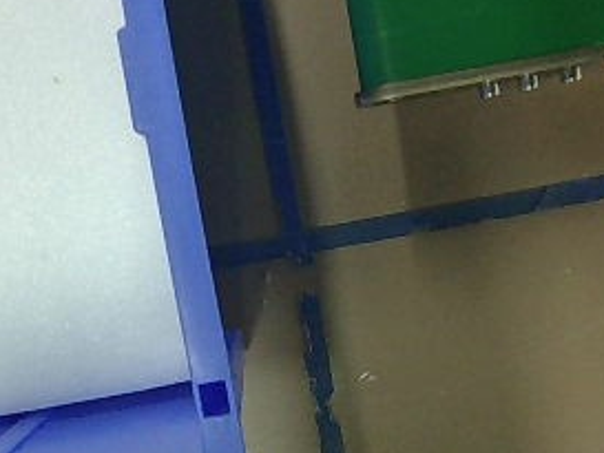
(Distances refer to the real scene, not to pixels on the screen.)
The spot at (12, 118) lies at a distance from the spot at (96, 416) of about 12.0 cm.
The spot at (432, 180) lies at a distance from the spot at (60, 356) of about 16.9 cm.
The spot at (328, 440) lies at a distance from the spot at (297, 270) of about 7.5 cm.
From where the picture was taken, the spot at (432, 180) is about 43.5 cm away.
